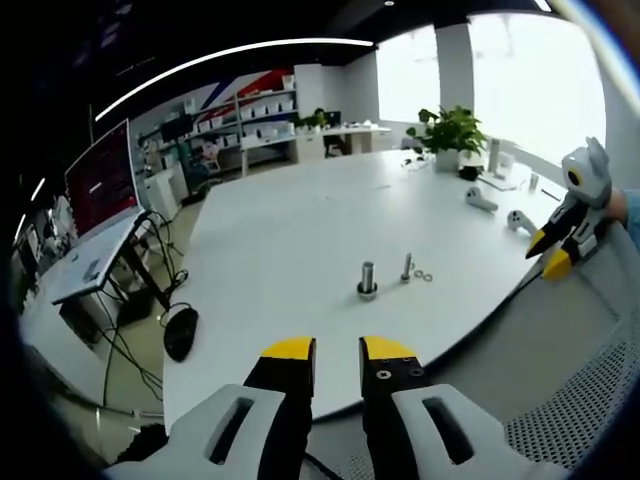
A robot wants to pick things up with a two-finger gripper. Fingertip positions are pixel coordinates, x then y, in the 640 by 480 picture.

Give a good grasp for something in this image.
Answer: [[356, 279], [379, 281]]

